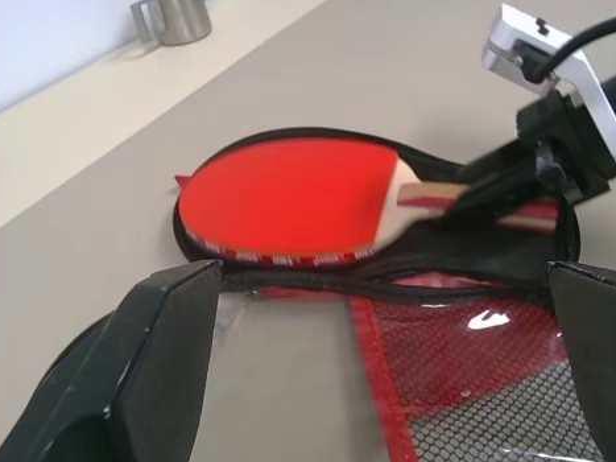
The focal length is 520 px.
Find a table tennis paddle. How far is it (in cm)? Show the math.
Pixel: (319, 184)
Opposite edges: (178, 208), (397, 197)
Span in pixels = sqrt((397 - 178)**2 + (208 - 197)**2) = 219 px
Actual span ~ 14.6 cm
Distance from the camera = focal length * actual span / span in pixels = 520 * 14.6 / 219 = 34.7 cm
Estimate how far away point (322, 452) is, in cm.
23.6
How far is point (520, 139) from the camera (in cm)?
27.7
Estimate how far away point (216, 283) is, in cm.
10.3
